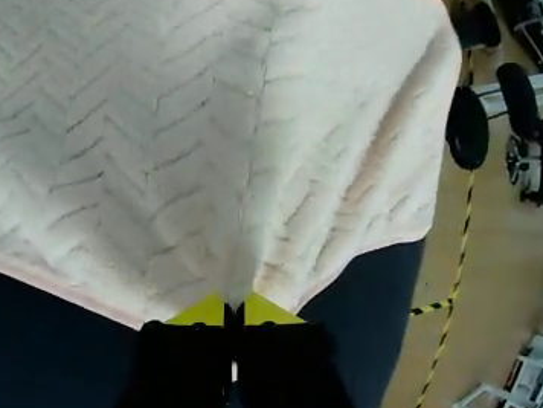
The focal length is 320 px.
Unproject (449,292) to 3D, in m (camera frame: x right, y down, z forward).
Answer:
(0.979, 0.492, 1.523)

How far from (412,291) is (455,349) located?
1840mm

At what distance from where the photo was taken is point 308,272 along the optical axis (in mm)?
231

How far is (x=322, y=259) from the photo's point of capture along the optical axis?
23.7cm

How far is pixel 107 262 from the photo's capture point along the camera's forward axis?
172 mm

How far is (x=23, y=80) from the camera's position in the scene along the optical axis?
0.462 feet

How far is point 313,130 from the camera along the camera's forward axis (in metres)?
0.223

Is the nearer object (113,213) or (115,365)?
(113,213)

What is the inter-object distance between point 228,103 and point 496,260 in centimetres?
224.7

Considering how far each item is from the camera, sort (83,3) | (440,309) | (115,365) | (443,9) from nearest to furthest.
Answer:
1. (83,3)
2. (115,365)
3. (443,9)
4. (440,309)

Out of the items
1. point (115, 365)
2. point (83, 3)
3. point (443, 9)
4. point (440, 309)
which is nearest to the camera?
point (83, 3)

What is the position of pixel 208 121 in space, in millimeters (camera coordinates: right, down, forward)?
(-37, -49, 185)

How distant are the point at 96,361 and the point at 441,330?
1830 mm

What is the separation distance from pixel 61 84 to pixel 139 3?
0.228 feet

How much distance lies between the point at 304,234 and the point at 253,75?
0.112 m

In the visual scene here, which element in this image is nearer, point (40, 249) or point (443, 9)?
point (40, 249)

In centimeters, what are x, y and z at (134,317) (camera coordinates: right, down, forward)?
(-8.3, 7.2, 17.9)

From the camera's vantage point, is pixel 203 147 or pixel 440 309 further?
pixel 440 309

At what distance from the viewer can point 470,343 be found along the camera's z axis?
1.721 metres

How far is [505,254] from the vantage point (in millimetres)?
1815

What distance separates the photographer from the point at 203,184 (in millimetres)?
188

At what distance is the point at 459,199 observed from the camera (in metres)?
1.494

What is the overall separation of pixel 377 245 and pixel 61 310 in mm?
272
